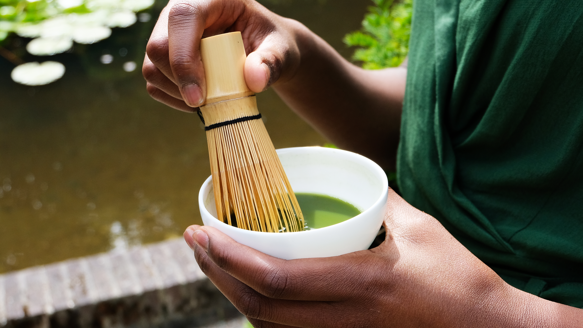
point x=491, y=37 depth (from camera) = 55.2 cm
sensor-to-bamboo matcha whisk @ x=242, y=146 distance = 46.9 cm
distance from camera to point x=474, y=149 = 58.2 cm
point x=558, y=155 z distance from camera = 53.0 cm
